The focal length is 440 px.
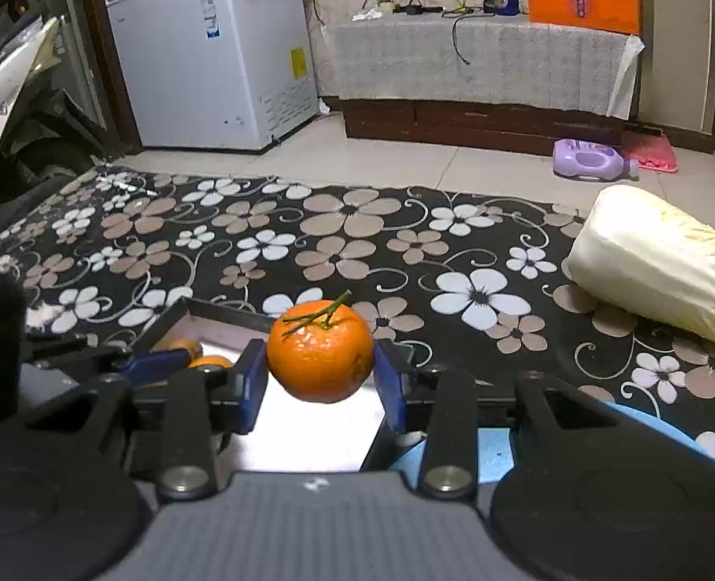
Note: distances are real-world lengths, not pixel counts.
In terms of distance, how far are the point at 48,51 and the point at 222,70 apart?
827 millimetres

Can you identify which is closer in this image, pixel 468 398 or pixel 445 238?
pixel 468 398

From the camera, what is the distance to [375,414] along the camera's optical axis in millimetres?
262

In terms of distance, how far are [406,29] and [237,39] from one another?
2.171ft

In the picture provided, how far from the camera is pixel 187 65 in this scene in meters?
1.678

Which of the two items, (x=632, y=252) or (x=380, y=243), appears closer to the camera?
(x=632, y=252)

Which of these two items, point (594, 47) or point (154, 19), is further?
point (154, 19)

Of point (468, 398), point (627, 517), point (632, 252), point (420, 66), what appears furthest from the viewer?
point (420, 66)

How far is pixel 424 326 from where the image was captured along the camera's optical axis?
1.058ft

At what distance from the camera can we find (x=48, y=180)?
1.089 m

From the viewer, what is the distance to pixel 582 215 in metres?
0.411

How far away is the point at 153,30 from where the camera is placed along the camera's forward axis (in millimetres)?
1615

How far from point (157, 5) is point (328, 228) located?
1.796 meters

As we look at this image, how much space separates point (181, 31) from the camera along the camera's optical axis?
5.154 ft

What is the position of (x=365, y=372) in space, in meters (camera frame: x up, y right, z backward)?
(-0.026, 0.003, -0.141)

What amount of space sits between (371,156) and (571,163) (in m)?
0.770

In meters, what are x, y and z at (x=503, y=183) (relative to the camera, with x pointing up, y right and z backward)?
(0.349, 0.498, -1.435)

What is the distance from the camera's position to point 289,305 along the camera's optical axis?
0.357 metres

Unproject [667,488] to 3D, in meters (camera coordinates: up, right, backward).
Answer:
(-0.031, 0.046, -0.050)

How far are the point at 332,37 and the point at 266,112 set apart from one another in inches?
17.42

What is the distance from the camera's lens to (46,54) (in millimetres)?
915

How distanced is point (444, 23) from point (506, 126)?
446 mm

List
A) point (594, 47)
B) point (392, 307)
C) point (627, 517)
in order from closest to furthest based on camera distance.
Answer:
point (627, 517), point (392, 307), point (594, 47)
